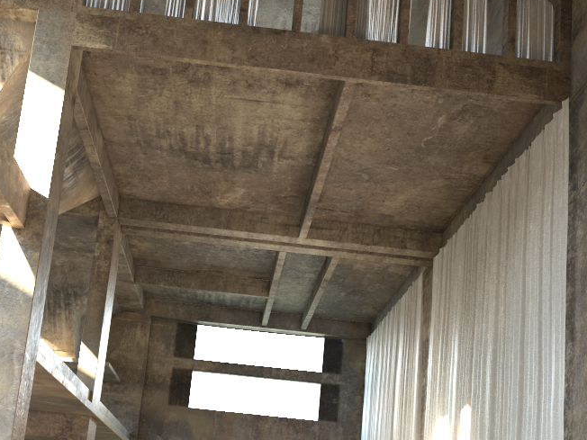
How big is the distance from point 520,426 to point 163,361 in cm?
1750

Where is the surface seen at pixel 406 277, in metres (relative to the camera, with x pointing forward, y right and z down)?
(23.91, 3.37, 1.72)

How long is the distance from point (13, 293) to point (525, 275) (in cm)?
835

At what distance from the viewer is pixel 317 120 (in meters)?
15.8

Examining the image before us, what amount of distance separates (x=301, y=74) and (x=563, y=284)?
5246 millimetres

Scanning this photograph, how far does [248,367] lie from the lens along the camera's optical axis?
92.6ft

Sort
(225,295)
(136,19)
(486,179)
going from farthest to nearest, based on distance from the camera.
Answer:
1. (225,295)
2. (486,179)
3. (136,19)

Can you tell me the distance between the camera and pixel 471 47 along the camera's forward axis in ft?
46.5

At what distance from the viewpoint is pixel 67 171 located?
17.6m

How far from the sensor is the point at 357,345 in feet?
94.8

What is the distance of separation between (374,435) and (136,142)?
1264 centimetres

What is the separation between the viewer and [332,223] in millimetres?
20288

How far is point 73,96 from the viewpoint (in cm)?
1332

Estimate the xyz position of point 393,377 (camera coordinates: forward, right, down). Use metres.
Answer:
(22.71, 2.93, 4.53)

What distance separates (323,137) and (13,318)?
293 inches

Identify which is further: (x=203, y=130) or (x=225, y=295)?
(x=225, y=295)

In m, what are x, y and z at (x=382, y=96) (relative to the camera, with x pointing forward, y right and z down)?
(14.85, 1.56, -2.13)

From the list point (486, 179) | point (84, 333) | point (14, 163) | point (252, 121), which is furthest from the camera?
point (84, 333)

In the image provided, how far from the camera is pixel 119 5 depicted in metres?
13.7

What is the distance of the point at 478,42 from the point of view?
46.5 feet

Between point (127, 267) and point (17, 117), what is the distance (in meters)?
9.27

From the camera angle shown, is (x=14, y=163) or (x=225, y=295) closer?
(x=14, y=163)

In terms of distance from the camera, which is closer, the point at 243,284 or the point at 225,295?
the point at 243,284
